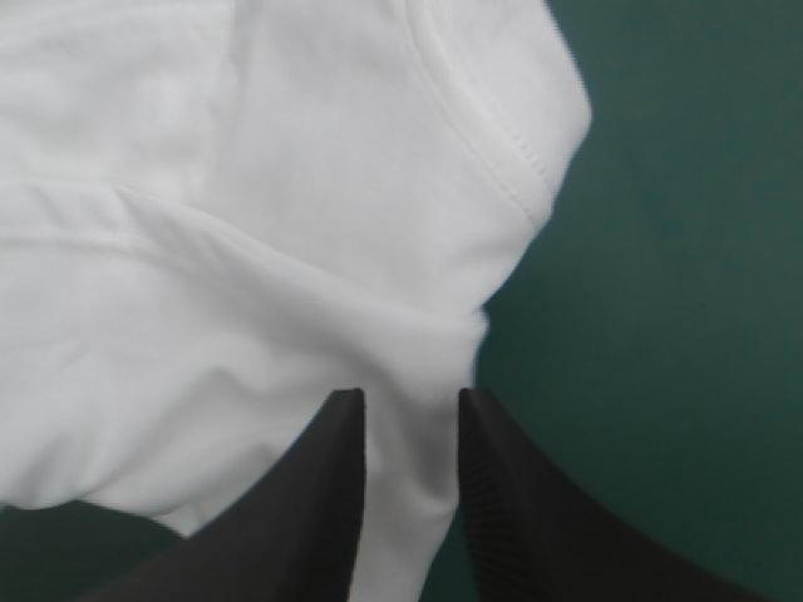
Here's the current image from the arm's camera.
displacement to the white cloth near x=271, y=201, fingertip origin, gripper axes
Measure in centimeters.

left: 4.0 centimetres / up: 2.7 centimetres / forward: 7.9 centimetres

